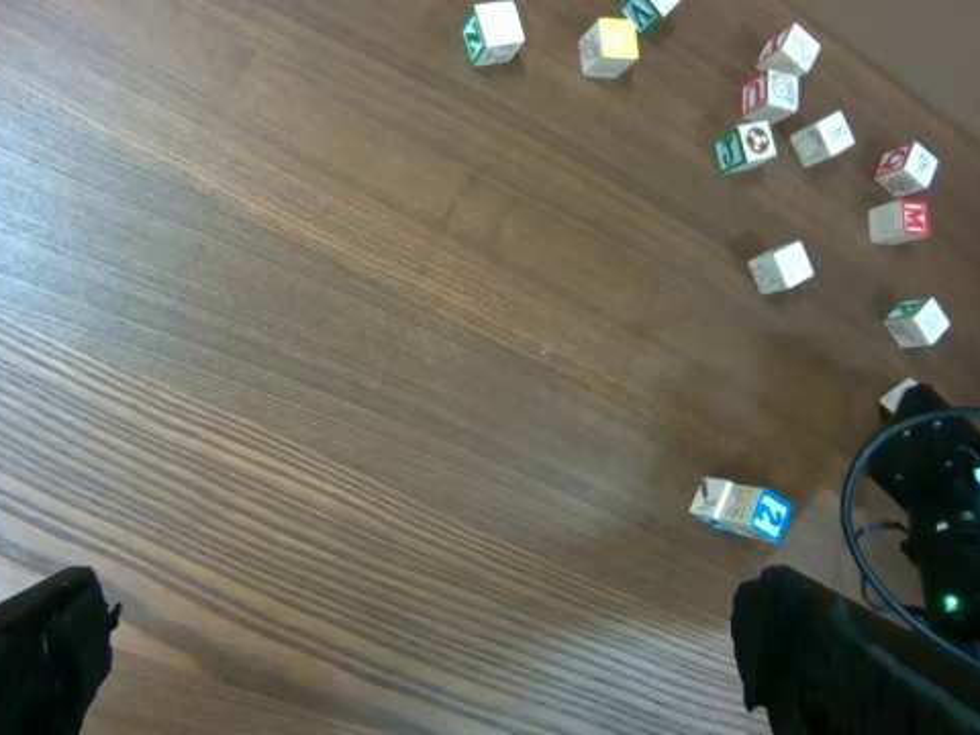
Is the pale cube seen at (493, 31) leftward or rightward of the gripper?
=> The pale cube seen at (493, 31)? right.
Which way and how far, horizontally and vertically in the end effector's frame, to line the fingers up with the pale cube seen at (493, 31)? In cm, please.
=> It's 4.2 cm right and 8.1 cm up.
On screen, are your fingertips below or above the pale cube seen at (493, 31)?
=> In the frame, the fingertips are below the pale cube seen at (493, 31).
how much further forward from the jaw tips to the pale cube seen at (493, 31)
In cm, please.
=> 43.9 cm forward.
